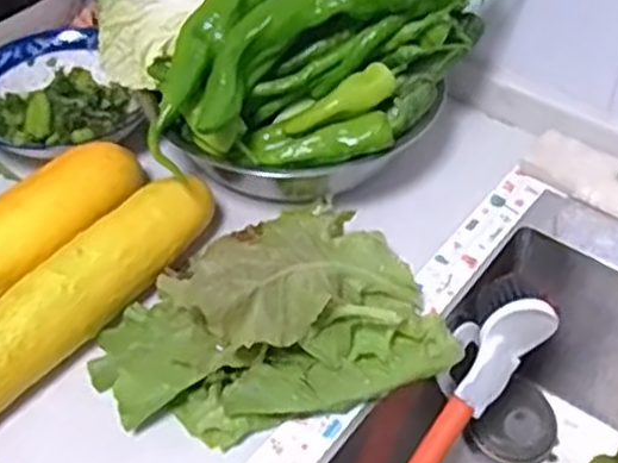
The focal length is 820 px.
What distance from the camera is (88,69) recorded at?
31.32 inches

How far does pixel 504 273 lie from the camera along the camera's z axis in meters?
0.672

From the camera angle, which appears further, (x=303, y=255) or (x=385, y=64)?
(x=385, y=64)

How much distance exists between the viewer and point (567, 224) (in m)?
0.678

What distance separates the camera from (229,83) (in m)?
0.608

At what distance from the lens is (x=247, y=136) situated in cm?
66.7

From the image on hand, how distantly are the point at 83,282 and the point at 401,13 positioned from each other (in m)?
0.311

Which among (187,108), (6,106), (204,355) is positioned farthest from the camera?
(6,106)

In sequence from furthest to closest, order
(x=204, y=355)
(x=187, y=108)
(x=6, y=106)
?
(x=6, y=106) > (x=187, y=108) > (x=204, y=355)

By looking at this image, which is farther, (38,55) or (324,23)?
(38,55)

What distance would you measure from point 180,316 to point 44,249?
124mm

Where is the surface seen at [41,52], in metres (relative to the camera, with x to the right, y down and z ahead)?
(-0.252, -0.169, 0.782)

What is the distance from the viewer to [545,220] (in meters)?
0.682

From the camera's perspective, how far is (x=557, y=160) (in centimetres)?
70.9

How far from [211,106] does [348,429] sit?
0.248 meters

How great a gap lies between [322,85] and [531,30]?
0.681 ft

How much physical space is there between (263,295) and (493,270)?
0.218 meters

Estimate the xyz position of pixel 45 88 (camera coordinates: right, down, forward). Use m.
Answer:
(-0.249, -0.136, 0.787)

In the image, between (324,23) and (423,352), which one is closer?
(423,352)

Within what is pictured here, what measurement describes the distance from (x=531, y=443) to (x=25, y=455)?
42.7 centimetres

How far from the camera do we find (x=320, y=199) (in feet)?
2.223

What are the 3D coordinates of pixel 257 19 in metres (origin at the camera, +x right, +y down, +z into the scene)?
(-0.040, -0.165, 0.631)

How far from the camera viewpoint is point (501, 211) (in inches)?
27.20
